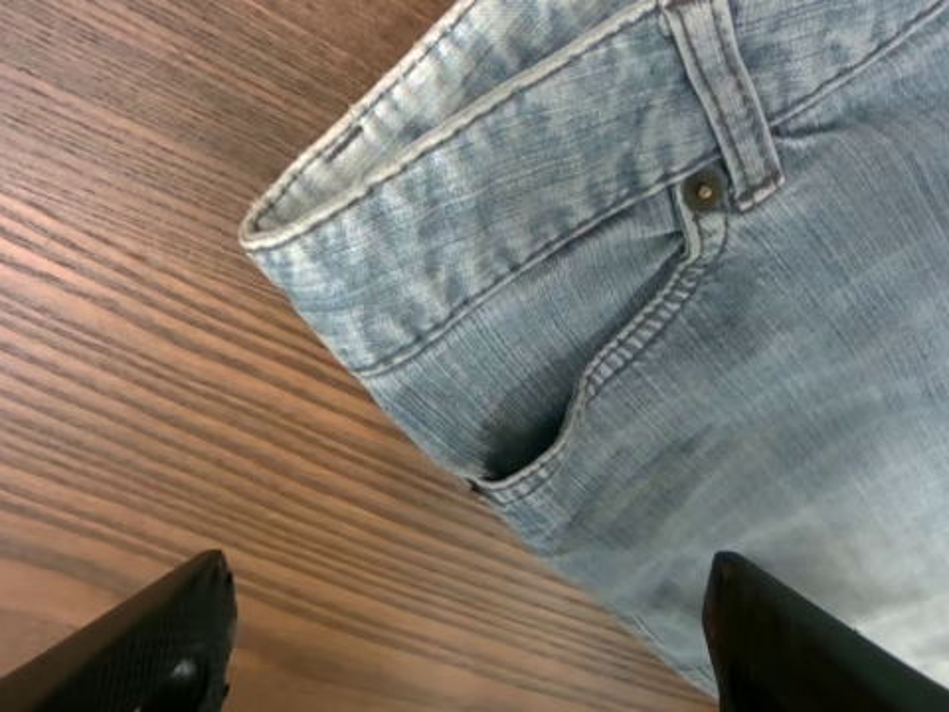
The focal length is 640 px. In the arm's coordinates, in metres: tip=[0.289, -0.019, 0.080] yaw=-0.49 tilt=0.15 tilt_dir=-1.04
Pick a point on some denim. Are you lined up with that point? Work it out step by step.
Denim: at (776, 374)
Going straight down, the gripper lands at: (435, 342)
Offset right in the picture ~ 0.098 m
Offset up in the picture ~ -0.020 m
Picture right, in the arm's axes = (cos(yaw), sin(yaw)) = (cos(-0.49), sin(-0.49)) = (0.882, -0.471)
Picture up, in the arm's axes = (-sin(yaw), cos(yaw)) = (0.471, 0.882)
Move = offset right * picture right + offset up * picture up = 0.098 * (0.882, -0.471) + (-0.020) * (0.471, 0.882) = (0.077, -0.064) m
Target = tip + move = (0.289, -0.019) + (0.077, -0.064) = (0.366, -0.083) m
Distance to move = sqrt(0.077**2 + (-0.064)**2) = 0.100 m
Lined up (within 0.02 m)? 0.100 >= 0.02, so no
